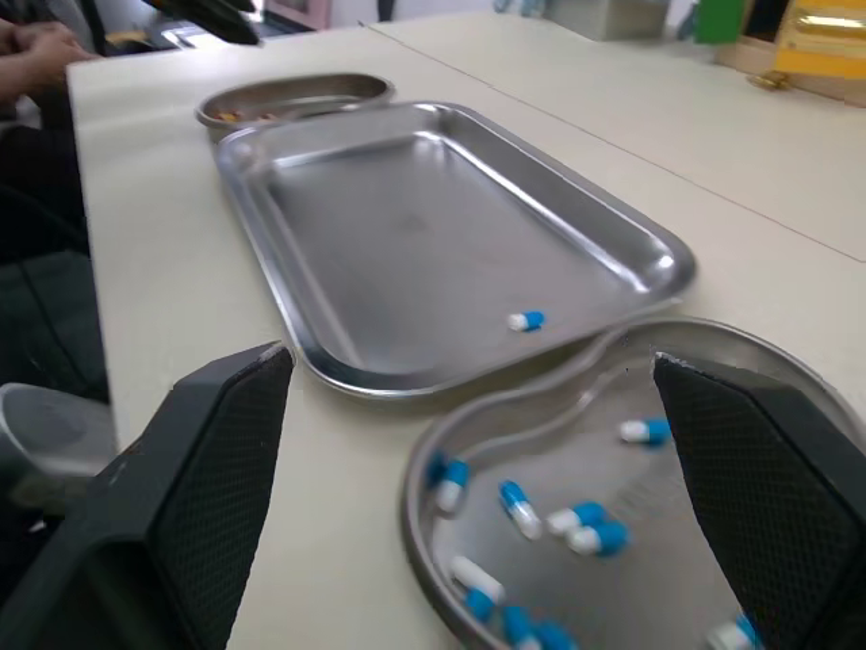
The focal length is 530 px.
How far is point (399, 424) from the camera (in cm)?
22.2
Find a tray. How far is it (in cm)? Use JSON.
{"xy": [407, 224], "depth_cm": 34.7}
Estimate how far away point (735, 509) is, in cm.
7.6
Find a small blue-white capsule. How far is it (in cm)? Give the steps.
Pixel: (516, 501)
Endpoints: (503, 482), (536, 538)
Apparent size = √((536 − 503)² + (538 − 482)²) = 65 px
Real size ≈ 2.2 cm
Distance from the camera = focal length × real size ÷ apparent size = 530 × 2.2 ÷ 65 = 17.9 cm
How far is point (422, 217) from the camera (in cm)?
35.4
